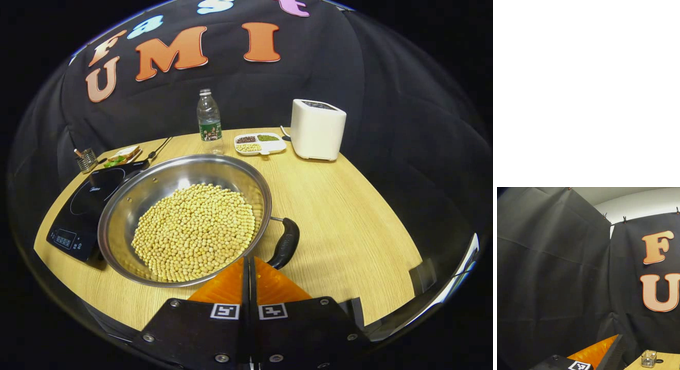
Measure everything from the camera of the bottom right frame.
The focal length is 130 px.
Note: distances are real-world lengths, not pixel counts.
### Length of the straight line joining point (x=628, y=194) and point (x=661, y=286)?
2513 mm

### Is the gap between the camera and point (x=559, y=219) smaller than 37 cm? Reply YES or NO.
NO

